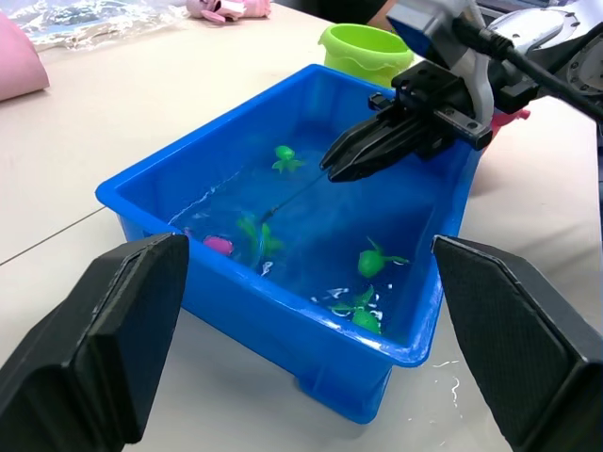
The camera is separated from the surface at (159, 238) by 3.3 in.
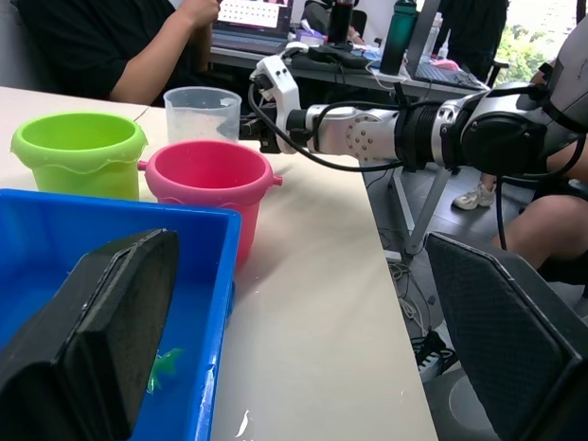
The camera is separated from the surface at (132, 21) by 35.4 in.
